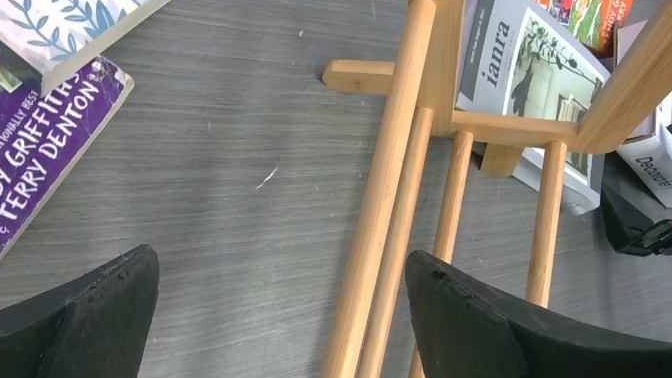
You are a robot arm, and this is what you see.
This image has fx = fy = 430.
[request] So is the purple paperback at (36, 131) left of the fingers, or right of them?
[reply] Left.
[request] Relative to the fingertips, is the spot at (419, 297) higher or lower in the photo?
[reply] Lower.
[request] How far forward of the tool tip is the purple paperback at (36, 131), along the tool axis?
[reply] 99 millimeters.
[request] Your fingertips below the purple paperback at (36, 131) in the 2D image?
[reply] Yes.
